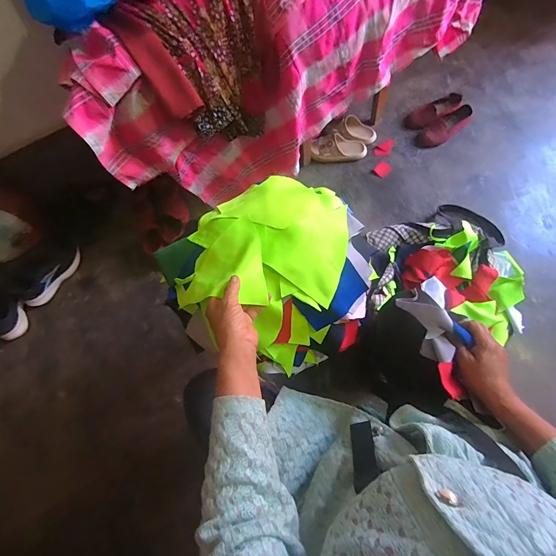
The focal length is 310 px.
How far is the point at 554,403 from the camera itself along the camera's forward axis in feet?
2.843

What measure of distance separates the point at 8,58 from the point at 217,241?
90.1 cm

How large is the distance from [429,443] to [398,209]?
0.895m

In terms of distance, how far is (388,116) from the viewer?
50.07 inches

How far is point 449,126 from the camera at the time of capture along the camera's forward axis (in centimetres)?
120.2

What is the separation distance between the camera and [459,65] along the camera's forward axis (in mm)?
1357

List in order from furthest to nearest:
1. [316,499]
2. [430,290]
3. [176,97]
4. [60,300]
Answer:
[60,300] > [430,290] > [176,97] > [316,499]

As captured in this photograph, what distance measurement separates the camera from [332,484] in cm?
41.6

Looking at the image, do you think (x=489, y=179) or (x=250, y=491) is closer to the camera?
(x=250, y=491)

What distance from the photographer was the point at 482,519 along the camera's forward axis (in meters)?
0.240

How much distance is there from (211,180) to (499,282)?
882 mm

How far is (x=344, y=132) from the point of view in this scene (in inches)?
47.71

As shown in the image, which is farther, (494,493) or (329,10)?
(329,10)

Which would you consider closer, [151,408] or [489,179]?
[151,408]

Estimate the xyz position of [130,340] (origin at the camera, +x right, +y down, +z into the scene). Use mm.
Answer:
(-457, 193, 967)

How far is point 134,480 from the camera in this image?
0.851 metres

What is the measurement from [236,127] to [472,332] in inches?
27.66

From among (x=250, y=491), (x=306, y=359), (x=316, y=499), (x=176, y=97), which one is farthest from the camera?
(x=176, y=97)

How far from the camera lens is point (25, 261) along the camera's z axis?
40.46 inches

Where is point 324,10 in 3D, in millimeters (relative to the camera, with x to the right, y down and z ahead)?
(101, -580, 673)

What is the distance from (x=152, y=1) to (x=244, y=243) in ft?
1.858

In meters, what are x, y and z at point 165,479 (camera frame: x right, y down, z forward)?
(-0.315, 0.562, 0.867)

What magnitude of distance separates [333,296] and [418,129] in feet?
3.405
